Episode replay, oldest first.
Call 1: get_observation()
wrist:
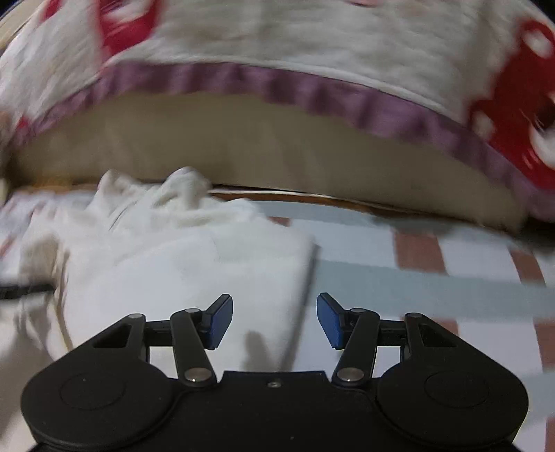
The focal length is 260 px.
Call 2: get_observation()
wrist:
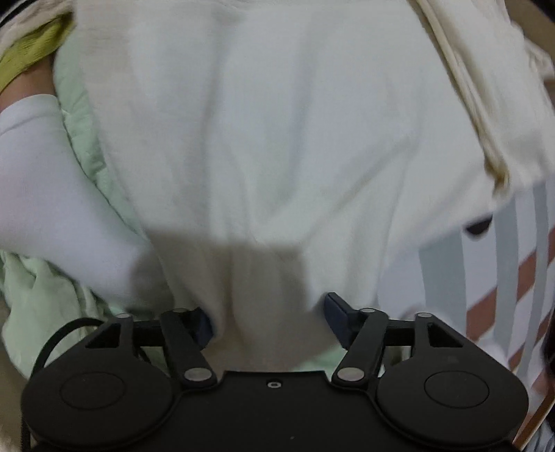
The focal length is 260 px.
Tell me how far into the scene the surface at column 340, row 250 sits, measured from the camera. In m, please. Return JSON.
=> {"estimate_m": 0.135}
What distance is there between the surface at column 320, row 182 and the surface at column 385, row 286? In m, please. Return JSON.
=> {"estimate_m": 0.126}
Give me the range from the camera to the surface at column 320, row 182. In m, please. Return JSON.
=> {"estimate_m": 0.132}
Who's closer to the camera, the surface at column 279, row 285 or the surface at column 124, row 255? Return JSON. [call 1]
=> {"estimate": "surface at column 279, row 285"}
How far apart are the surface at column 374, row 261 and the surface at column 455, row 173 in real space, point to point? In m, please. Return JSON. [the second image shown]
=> {"estimate_m": 0.119}
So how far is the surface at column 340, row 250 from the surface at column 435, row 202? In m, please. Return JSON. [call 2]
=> {"estimate_m": 0.101}
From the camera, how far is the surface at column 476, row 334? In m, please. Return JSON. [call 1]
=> {"estimate_m": 0.196}
